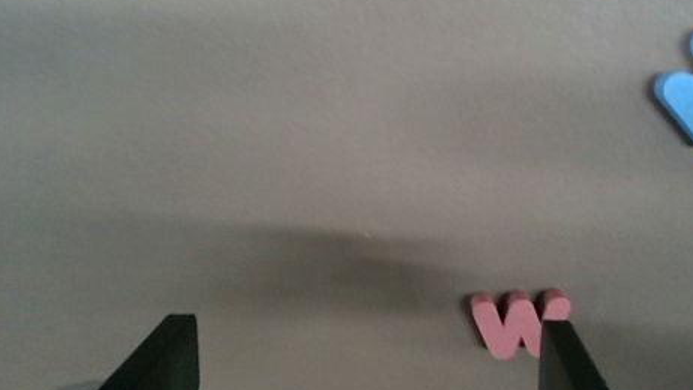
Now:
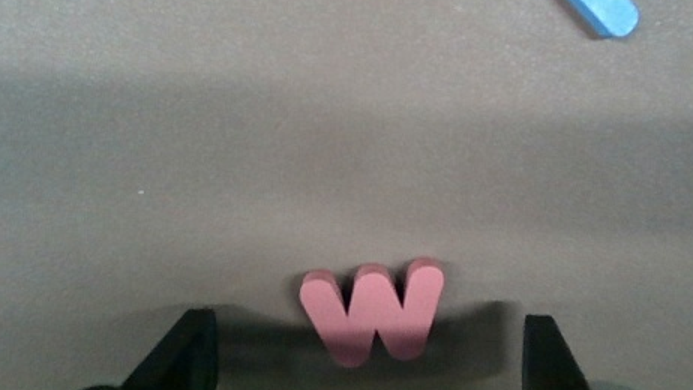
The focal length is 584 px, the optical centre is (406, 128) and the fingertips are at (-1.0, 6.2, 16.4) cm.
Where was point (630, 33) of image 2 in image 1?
out of view
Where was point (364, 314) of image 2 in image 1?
[514, 325]
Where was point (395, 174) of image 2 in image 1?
[539, 232]
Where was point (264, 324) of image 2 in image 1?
[442, 325]
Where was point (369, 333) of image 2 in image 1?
[516, 338]
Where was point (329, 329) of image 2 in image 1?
[490, 333]
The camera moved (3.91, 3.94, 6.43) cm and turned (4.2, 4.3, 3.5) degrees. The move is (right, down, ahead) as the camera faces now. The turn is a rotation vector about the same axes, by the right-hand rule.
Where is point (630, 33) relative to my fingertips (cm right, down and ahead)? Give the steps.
Match in image 1: out of view, so can't triangulate
Depth by eye ≈ 15.2 cm
Right of the camera = (x - centre x) · depth / focal length = (630 - 406) · 15.2 / 584 = 5.8 cm
Down from the camera = (y - centre y) · depth / focal length = (33 - 128) · 15.2 / 584 = -2.5 cm
From the fingertips = (right, down, depth) - fingertips = (5.8, -2.5, 15.2) - (-1.0, 6.2, 16.4) = (6.8, -8.7, -1.2) cm
Between the fingers? no
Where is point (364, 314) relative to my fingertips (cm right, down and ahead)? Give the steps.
Match in image 1: (514, 325)
Lens distortion: small
Corrected for the turn = (514, 325) rotated by (-4.2, -4.3, -3.5) degrees = (485, 365)
Disparity in x = 485 - 364 = 121 px
Pixels from centre = 485 - 406 = 79 px
Depth = (focal length · move right - pixels from centre · move ahead) / disparity = (584 · 3.91 - 79 · 6.43) / 121 = (2283.44 - 507.97) / 121 = 1775.47 / 121 = 14.7 cm
Right of the camera = (x - centre x) · depth / focal length = (364 - 406) · 14.7 / 584 = -1.1 cm
Down from the camera = (y - centre y) · depth / focal length = (314 - 128) · 14.7 / 584 = 4.7 cm
From the fingertips = (right, down, depth) - fingertips = (-1.1, 4.7, 14.7) - (-1.0, 6.2, 16.4) = (-0.1, -1.5, -1.7) cm
Between the fingers? maybe
